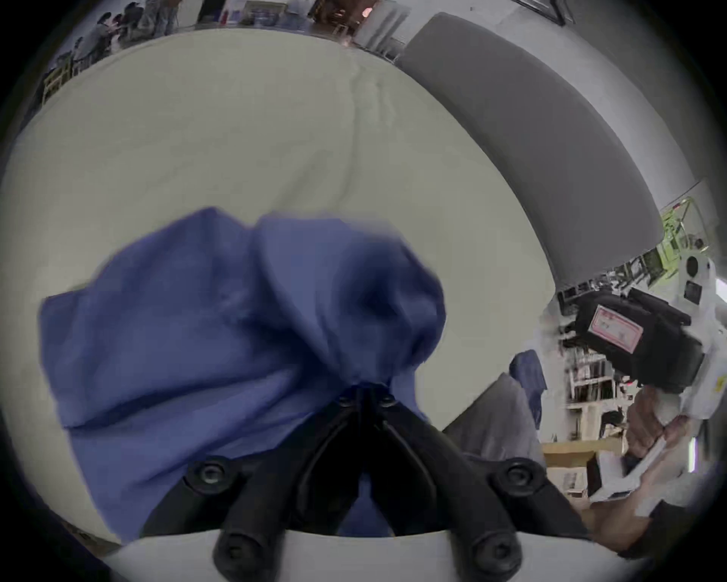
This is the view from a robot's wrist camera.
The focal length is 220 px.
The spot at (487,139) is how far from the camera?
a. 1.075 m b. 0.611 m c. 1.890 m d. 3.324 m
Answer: b. 0.611 m
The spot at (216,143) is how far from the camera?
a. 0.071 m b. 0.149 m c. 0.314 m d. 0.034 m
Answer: b. 0.149 m
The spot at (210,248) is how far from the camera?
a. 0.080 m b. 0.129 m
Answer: b. 0.129 m
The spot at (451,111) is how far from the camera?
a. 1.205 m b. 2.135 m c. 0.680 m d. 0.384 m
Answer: c. 0.680 m
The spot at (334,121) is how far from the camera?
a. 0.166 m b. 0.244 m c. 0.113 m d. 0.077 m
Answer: b. 0.244 m
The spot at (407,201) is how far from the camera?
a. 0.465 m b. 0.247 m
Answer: b. 0.247 m
